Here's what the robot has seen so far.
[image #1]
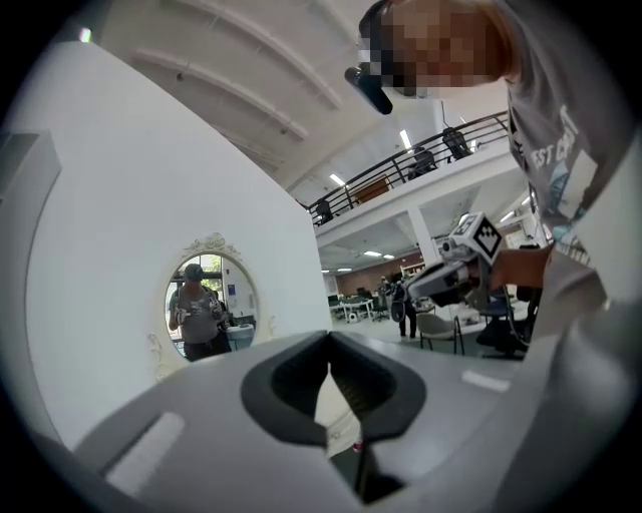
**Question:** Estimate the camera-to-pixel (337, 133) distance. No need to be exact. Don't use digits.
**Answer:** four hundred twenty-one centimetres

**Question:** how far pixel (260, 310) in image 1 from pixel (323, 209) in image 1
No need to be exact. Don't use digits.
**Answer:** four hundred four centimetres

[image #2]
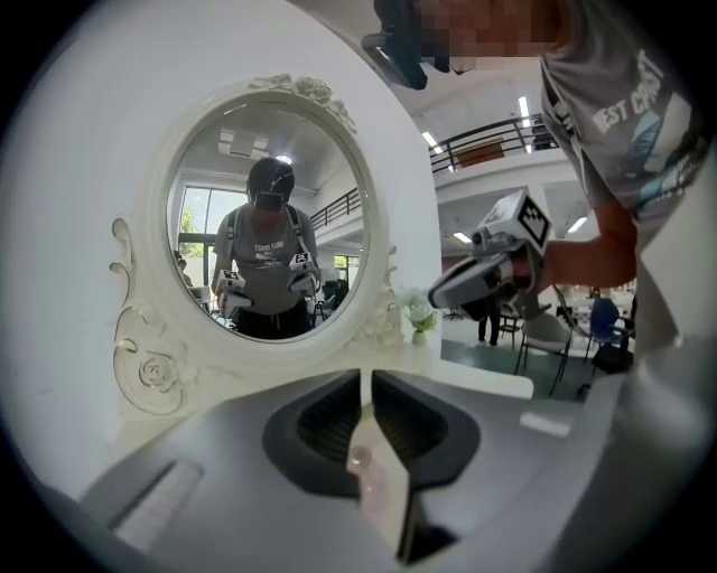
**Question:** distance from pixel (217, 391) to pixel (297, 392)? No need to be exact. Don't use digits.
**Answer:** thirty centimetres

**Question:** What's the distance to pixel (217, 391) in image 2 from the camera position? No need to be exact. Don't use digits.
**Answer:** twenty-two centimetres

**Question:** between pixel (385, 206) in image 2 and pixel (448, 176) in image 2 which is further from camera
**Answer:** pixel (448, 176) in image 2

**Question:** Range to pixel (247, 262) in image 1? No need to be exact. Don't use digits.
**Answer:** eighty-five centimetres

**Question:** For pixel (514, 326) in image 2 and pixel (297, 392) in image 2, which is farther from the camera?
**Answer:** pixel (514, 326) in image 2

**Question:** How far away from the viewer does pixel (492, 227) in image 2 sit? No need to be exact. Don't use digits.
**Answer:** twenty centimetres

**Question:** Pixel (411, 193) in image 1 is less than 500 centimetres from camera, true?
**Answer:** yes

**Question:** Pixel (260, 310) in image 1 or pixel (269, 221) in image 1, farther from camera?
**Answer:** pixel (269, 221) in image 1

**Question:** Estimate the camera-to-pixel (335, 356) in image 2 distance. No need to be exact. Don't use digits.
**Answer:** thirty-nine centimetres

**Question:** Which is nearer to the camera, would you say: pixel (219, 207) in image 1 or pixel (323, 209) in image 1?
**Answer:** pixel (219, 207) in image 1

